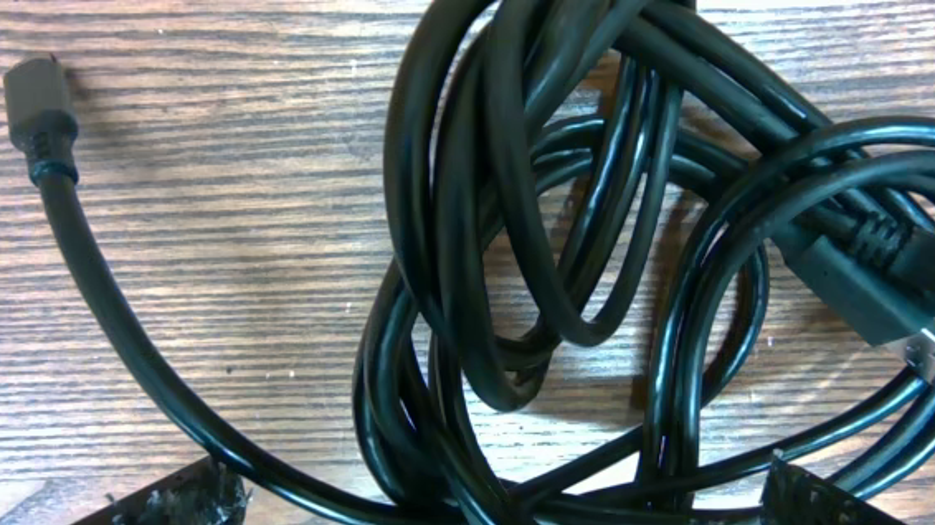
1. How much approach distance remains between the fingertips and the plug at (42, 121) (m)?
0.036 m
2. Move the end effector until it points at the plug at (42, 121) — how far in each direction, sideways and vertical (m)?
0.090 m left and 0.058 m up
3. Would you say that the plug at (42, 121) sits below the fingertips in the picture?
no
